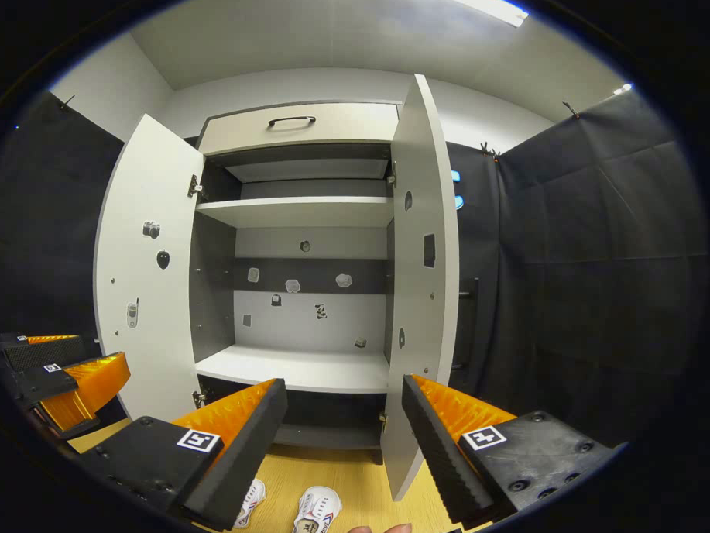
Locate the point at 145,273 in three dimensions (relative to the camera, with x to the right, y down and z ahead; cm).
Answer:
(-37.7, 1.3, 33.3)

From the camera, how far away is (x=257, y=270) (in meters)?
0.763

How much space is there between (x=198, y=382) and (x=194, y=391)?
33 millimetres

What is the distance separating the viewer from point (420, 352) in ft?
0.965

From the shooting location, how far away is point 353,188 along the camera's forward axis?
2.562 ft

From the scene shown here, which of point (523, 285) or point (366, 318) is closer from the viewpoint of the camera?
point (366, 318)

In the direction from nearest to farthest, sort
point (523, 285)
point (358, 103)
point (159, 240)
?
point (159, 240), point (358, 103), point (523, 285)

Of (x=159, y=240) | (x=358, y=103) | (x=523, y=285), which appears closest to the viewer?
(x=159, y=240)

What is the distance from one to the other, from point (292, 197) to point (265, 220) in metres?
0.191

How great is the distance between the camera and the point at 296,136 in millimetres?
498

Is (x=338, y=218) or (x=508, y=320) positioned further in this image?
(x=508, y=320)

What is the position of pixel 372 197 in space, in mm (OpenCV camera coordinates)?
(39, -170, 525)

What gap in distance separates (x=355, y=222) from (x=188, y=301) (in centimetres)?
51.5

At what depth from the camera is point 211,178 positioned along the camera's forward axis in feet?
1.789

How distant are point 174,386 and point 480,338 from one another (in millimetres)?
1216

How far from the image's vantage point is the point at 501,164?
1084 millimetres

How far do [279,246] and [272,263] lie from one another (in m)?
0.066

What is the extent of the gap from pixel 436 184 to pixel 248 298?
700 mm

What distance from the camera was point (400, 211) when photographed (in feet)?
1.480

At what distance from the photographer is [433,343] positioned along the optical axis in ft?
0.823

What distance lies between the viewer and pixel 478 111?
1196 millimetres

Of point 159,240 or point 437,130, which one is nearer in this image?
point 437,130

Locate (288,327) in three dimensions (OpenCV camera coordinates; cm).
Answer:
(-21.0, 22.0, 74.7)
